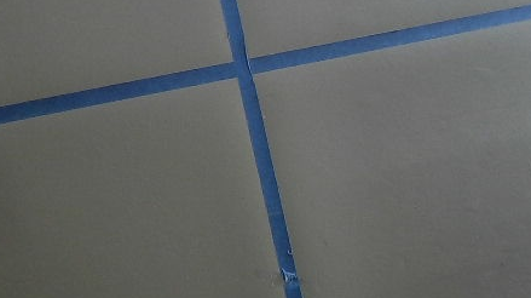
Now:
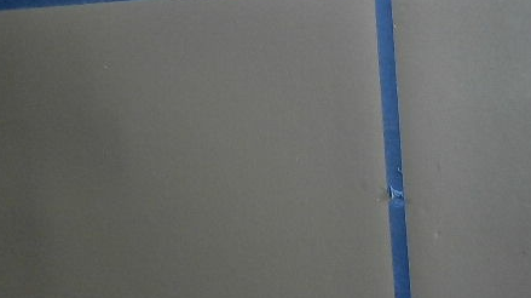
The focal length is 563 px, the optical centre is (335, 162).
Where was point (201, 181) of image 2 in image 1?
[90, 297]
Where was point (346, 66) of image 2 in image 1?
[222, 160]
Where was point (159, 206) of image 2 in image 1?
out of view
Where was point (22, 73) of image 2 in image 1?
out of view
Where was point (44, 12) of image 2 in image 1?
out of view
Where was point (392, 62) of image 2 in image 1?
[266, 150]
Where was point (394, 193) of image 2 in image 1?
[288, 275]
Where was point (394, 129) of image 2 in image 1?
[278, 213]
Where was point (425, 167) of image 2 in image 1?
[313, 246]
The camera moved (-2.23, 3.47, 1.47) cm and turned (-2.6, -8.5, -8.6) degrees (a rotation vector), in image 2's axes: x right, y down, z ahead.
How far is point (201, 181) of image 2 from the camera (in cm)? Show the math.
Same point in image 1: (90, 297)
Lens distortion: small
With the camera's turn undone = (90, 297) rotated by (2.6, 8.5, 8.6) degrees = (171, 234)
Shift in y = 234 - 181 = 53 px
Pixels from centre = 234 - 162 = 72 px
Depth = (focal length · move down - pixels from centre · move ahead) / shift = (563 · 3.47 - 72 · 1.47) / 53 = (1953.61 - 105.84) / 53 = 1847.77 / 53 = 34.9 cm
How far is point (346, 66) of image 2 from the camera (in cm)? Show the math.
Same point in image 1: (222, 160)
Lens distortion: small
With the camera's turn undone = (222, 160) rotated by (2.6, 8.5, 8.6) degrees = (310, 124)
Shift in y = 124 - 66 = 58 px
Pixels from centre = 124 - 162 = -38 px
Depth = (focal length · move down - pixels from centre · move ahead) / shift = (563 · 3.47 - (-38) · 1.47) / 58 = (1953.61 - (-55.86)) / 58 = 2009.47 / 58 = 34.6 cm
